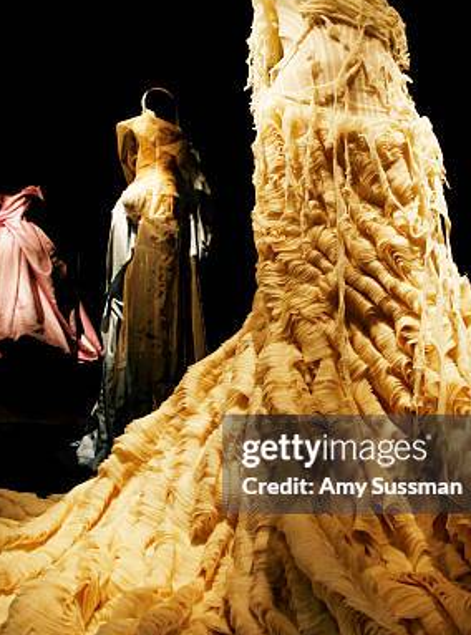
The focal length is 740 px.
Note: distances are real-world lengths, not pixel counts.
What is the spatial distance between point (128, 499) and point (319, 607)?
0.65m

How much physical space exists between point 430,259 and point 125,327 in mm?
1568

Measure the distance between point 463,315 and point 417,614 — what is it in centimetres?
69

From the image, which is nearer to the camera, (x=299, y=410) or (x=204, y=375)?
(x=299, y=410)

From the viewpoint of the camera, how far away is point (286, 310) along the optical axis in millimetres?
1700

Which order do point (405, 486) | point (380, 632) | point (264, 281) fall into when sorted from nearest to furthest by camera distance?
point (380, 632) → point (405, 486) → point (264, 281)

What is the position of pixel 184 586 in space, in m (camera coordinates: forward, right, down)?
(1.41, -0.09, 0.50)

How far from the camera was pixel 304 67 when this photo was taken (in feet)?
6.01

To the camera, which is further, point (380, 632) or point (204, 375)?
point (204, 375)

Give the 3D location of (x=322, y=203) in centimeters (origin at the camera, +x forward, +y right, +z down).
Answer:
(173, 20, -27)

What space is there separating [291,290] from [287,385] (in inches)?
10.3

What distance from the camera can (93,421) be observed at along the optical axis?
3.02 metres

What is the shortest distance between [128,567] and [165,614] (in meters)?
0.24

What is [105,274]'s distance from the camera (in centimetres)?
311

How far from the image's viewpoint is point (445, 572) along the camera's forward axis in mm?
1335

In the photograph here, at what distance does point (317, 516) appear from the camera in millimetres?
1379

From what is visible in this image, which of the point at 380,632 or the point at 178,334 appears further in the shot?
the point at 178,334

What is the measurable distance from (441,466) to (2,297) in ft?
6.17

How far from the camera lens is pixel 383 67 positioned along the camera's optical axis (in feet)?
6.09

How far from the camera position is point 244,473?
1.49m

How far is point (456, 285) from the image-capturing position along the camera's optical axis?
1.69 metres

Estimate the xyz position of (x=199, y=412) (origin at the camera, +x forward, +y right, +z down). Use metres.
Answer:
(1.83, -0.09, 0.23)

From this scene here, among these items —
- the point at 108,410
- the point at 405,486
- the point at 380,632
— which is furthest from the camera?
the point at 108,410
